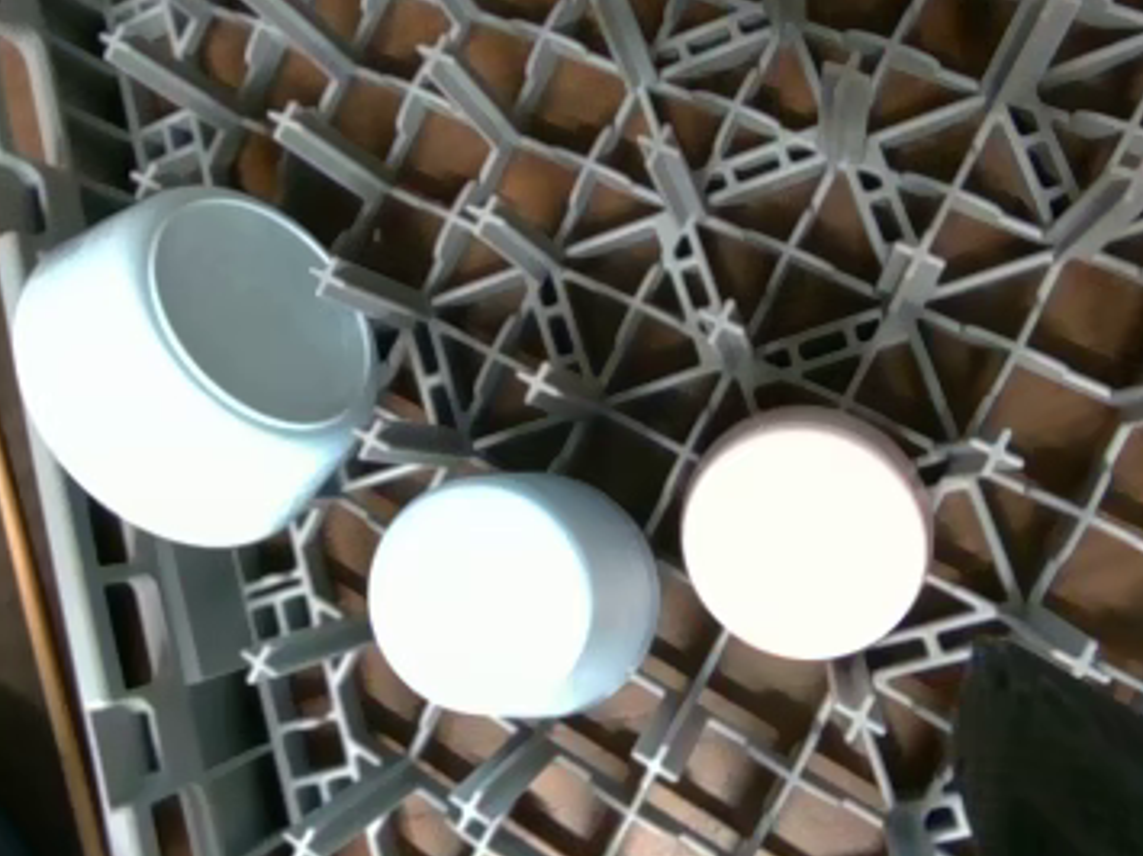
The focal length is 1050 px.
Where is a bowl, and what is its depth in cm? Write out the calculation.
Location: (194, 368)
Edge pixels: (71, 238), (317, 484)
Apparent size = √((317 − 71)² + (484 − 238)²) = 348 px
True size ≈ 10.1 cm
Distance from the camera = focal length × true size / apparent size = 1050 × 10.1 / 348 = 30.5 cm
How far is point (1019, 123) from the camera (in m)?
0.34
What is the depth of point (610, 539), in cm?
28.1
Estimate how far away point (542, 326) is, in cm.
36.8
